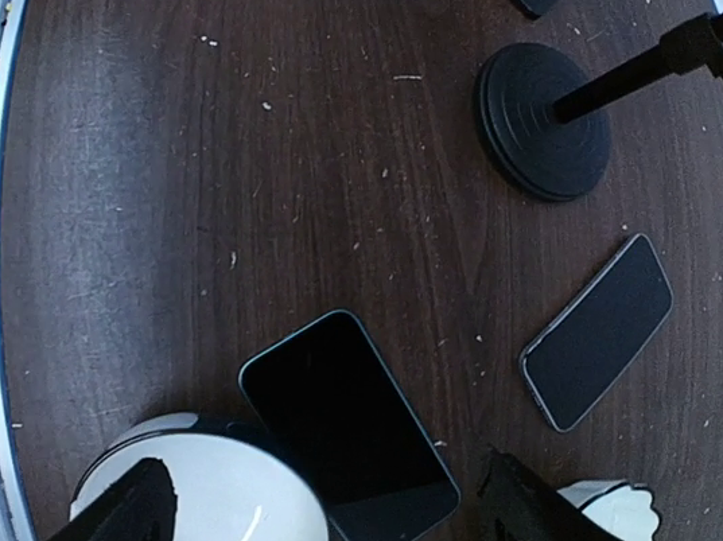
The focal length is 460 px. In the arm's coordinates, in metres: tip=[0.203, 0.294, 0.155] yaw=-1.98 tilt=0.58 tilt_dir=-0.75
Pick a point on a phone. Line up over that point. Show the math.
Phone: at (321, 388)
Where the gripper would land: (269, 383)
Error right in the picture ≈ 0.028 m
Error up in the picture ≈ -0.003 m
Picture right, in the arm's axes = (cos(yaw), sin(yaw)) = (cos(-1.98), sin(-1.98)) = (-0.398, -0.917)
Picture up, in the arm's axes = (-sin(yaw), cos(yaw)) = (0.917, -0.398)
Move = error right × picture right + error up × picture up = 0.028 × (-0.398, -0.917) + (-0.003) × (0.917, -0.398) = (-0.014, -0.024) m
Target = tip + move = (0.203, 0.294) + (-0.014, -0.024) = (0.189, 0.270) m
Distance to move = √((-0.014)² + (-0.024)²) = 0.028 m
Lined up to begin with (within 0.02 m)? 0.028 ≥ 0.02, so no
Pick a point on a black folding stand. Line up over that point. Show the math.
Black folding stand: at (543, 125)
Where the gripper would land: (269, 383)
Error right in the picture ≈ 0.168 m
Error up in the picture ≈ 0.146 m
Picture right, in the arm's axes = (cos(yaw), sin(yaw)) = (cos(-1.98), sin(-1.98)) = (-0.398, -0.917)
Picture up, in the arm's axes = (-sin(yaw), cos(yaw)) = (0.917, -0.398)
Move = error right × picture right + error up × picture up = 0.168 × (-0.398, -0.917) + 0.146 × (0.917, -0.398) = (0.067, -0.212) m
Target = tip + move = (0.203, 0.294) + (0.067, -0.212) = (0.270, 0.082) m
Distance to move = √(0.067² + (-0.212)²) = 0.222 m
Lined up to begin with (within 0.02 m)? 0.222 ≥ 0.02, so no
